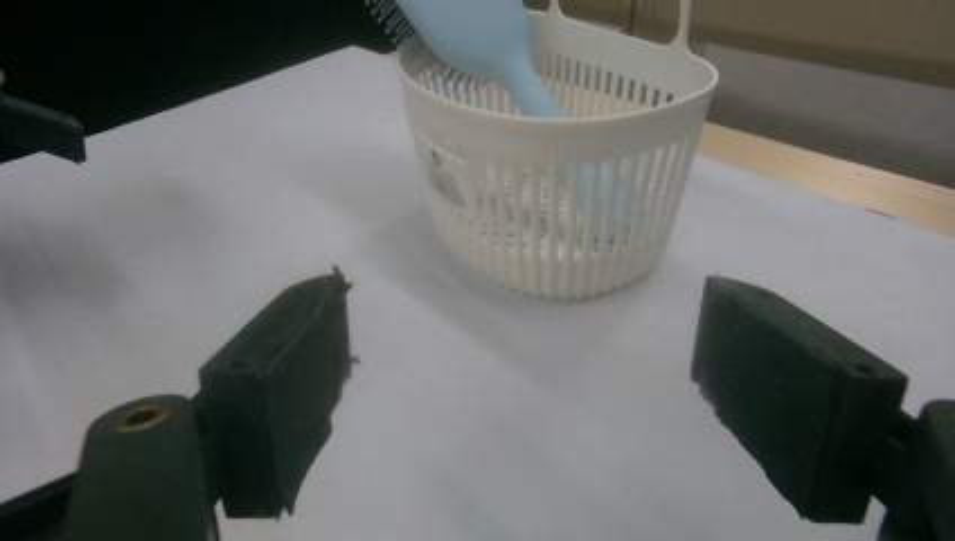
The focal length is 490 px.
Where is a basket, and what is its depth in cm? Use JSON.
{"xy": [564, 158], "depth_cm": 20.3}
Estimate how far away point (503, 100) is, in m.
0.290
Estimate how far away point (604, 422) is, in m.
0.201
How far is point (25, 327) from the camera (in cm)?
26.5
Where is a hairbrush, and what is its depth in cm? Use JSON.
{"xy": [474, 39], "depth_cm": 24.8}
